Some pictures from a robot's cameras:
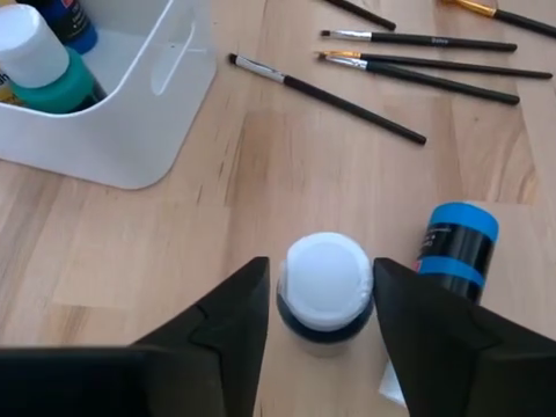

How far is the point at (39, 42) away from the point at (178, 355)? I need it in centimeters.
16.2 centimeters
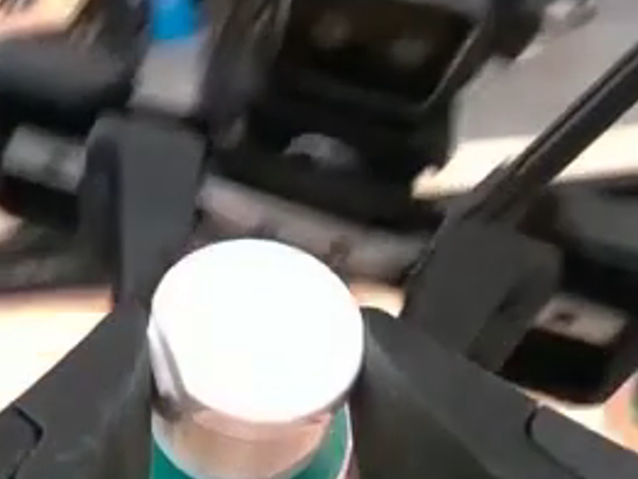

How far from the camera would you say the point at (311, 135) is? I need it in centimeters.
21.1 centimeters
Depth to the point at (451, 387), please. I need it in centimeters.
8.3 centimeters
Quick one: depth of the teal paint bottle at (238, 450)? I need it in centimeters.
9.7 centimeters
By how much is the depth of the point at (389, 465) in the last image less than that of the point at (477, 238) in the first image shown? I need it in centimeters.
8.5 centimeters
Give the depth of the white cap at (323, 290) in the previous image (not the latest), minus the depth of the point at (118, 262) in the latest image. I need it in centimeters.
-7.3 centimeters
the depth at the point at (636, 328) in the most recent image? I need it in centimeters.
21.2 centimeters
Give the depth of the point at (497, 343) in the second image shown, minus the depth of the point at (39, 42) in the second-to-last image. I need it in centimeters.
4.5 centimeters
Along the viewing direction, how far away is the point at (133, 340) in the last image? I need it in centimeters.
9.1 centimeters
